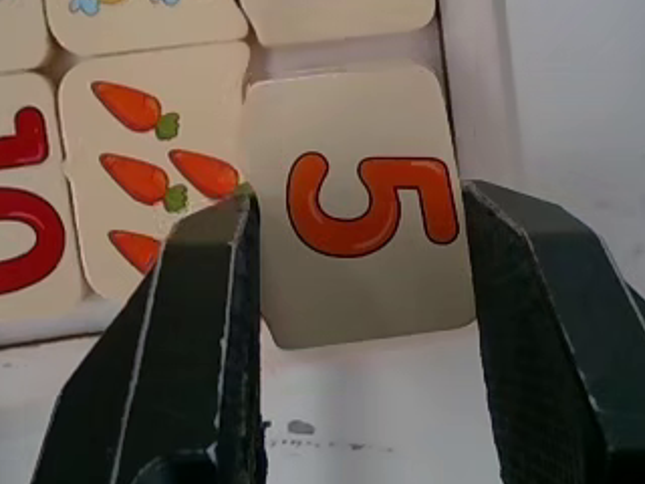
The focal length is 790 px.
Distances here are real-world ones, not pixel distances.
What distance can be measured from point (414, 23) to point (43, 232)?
0.062 m

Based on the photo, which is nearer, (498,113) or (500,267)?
(500,267)

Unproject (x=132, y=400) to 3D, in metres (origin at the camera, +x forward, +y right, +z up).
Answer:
(0.066, -0.016, -0.013)

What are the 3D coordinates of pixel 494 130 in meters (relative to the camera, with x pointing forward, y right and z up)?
(0.119, 0.026, 0.017)

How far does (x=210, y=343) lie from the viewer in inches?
2.78

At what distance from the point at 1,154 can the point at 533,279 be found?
2.96 inches

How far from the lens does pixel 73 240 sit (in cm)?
11.4

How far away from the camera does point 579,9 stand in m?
0.117

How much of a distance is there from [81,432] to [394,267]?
46mm

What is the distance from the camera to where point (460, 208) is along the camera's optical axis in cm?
10.0

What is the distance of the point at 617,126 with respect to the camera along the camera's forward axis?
12.2 cm

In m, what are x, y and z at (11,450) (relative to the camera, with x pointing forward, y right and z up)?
(0.123, -0.049, -0.032)

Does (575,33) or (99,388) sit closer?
(99,388)

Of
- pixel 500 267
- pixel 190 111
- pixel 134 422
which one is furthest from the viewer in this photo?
pixel 190 111

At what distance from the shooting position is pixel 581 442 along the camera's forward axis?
0.218 feet

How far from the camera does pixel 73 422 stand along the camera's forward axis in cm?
6.5

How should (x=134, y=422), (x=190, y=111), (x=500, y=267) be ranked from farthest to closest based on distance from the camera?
(x=190, y=111)
(x=500, y=267)
(x=134, y=422)

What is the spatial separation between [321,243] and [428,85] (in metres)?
0.025

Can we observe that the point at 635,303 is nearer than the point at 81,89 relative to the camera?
Yes

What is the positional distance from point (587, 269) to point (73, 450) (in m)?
0.049

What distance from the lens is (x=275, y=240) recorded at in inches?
3.91

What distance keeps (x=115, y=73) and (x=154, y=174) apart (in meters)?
0.015

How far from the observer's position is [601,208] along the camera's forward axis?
0.124 m
